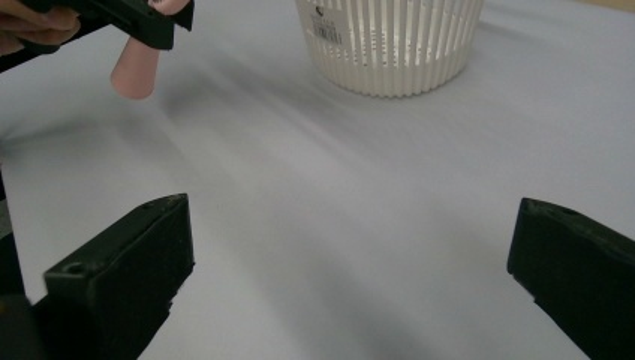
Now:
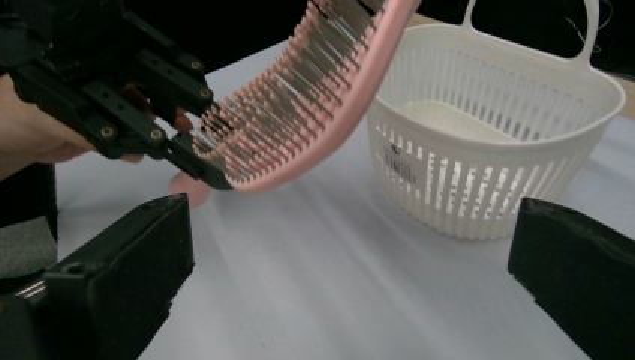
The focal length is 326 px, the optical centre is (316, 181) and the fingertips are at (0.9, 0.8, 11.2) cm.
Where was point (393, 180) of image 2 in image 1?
[324, 51]
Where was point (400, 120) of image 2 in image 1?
out of view
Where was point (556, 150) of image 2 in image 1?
out of view
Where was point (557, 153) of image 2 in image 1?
out of view
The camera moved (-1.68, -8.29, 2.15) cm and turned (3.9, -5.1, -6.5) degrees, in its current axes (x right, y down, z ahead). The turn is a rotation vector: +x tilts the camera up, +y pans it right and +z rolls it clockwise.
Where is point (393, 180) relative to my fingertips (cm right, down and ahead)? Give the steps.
In image 1: (324, 51)
Lens distortion: small
Without the rotation = (324, 51) rotated by (-3.9, 5.1, 6.5) degrees = (366, 78)
Shift in y = 78 - 180 = -102 px
Pixels from centre = 78 - 181 = -103 px
Depth = (focal length * move down - pixels from centre * move ahead) / shift = (326 * (-8.29) - (-103) * 2.15) / (-102) = (-2702.54 - (-221.45)) / (-102) = -2481.09 / (-102) = 24.3 cm
Right of the camera = (x - centre x) * depth / focal length = (393 - 316) * 24.3 / 326 = 5.7 cm
Down from the camera = (y - centre y) * depth / focal length = (180 - 181) * 24.3 / 326 = -0.1 cm
Offset = (right, down, depth) - fingertips = (5.7, -0.1, 24.3) - (0.9, 0.8, 11.2) = (4.8, -0.9, 13.1) cm
Would the fingertips close on that exact spot? no
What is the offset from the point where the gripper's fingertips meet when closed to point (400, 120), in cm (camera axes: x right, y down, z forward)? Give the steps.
In image 1: out of view, so can't triangulate
Estimated depth: about 19.4 cm
Right of the camera = (x - centre x) * depth / focal length = (400 - 316) * 19.4 / 326 = 5.0 cm
Down from the camera = (y - centre y) * depth / focal length = (120 - 181) * 19.4 / 326 = -3.6 cm
Offset = (right, down, depth) - fingertips = (5.0, -3.6, 19.4) - (0.9, 0.8, 11.2) = (4.1, -4.4, 8.2) cm
Would the fingertips close on that exact spot? no
